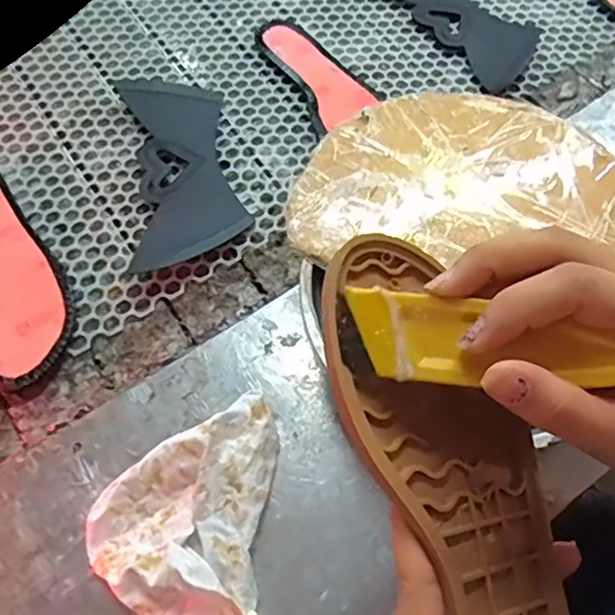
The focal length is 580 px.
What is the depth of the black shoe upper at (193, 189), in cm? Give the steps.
Edge pixels: (152, 80), (167, 268)
Physical size ~ 16.7 cm
Size in the image = sqrt((167 - 152)**2 + (268 - 80)**2) = 189 px
Distance from the camera = focal length * physical size / size in the image = 580 * 16.7 / 189 = 51.2 cm
